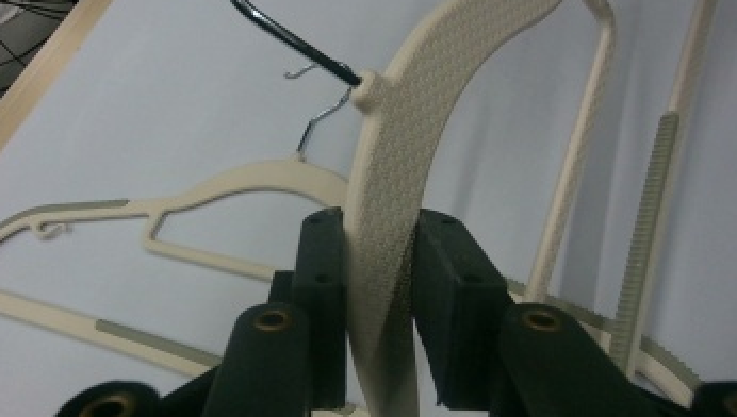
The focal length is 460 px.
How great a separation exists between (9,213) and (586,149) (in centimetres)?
36.5

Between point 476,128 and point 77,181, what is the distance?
0.264m

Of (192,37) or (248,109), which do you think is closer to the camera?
(248,109)

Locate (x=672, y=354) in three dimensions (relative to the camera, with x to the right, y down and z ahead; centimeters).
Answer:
(11.3, 5.5, 17.8)

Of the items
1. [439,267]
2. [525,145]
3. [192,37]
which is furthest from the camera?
[192,37]

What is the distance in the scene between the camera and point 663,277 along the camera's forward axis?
7.59 inches

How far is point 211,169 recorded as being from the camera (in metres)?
0.283

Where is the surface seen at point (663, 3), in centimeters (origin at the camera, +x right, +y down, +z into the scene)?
(16.4, -11.5, 26.8)

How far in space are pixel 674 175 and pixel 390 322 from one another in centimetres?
17.9

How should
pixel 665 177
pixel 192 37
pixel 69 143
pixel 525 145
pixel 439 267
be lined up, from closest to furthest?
1. pixel 439 267
2. pixel 665 177
3. pixel 525 145
4. pixel 69 143
5. pixel 192 37

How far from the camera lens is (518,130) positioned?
245mm

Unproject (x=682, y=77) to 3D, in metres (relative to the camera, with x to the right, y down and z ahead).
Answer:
(0.156, -0.065, 0.239)

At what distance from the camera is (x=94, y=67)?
14.74 inches

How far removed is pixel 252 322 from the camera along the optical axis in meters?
0.069

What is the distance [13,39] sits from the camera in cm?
172.0

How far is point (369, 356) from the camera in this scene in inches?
3.85

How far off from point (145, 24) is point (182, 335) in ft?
0.960

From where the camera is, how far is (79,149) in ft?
1.061

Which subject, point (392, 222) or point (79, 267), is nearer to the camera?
point (392, 222)

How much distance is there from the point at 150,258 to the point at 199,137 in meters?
0.088

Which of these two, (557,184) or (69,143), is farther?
(69,143)

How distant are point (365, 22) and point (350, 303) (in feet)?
0.889

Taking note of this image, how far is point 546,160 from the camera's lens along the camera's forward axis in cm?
23.2
